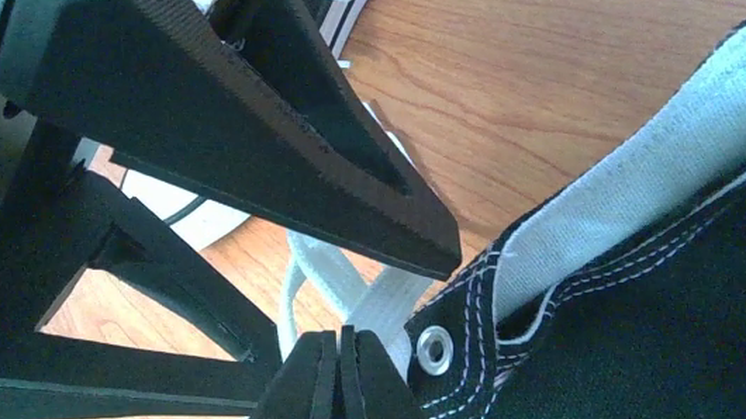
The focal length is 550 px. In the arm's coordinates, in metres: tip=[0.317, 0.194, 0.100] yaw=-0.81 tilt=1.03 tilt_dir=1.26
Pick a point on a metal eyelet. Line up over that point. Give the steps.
Metal eyelet: at (435, 343)
Going straight down, the gripper lands at: (424, 367)
Error right in the picture ≈ 0.003 m
Error up in the picture ≈ 0.004 m
Picture right, in the arm's axes = (cos(yaw), sin(yaw)) = (cos(-0.81), sin(-0.81)) = (0.689, -0.724)
Picture up, in the arm's axes = (-sin(yaw), cos(yaw)) = (0.724, 0.689)
Move = error right · picture right + error up · picture up = 0.003 · (0.689, -0.724) + 0.004 · (0.724, 0.689) = (0.005, 0.001) m
New position = tip + move = (0.317, 0.194) + (0.005, 0.001) = (0.322, 0.195) m
Length of the move = √(0.005² + 0.001²) = 0.005 m
Lined up to begin with (within 0.02 m)? 0.005 < 0.02, so yes
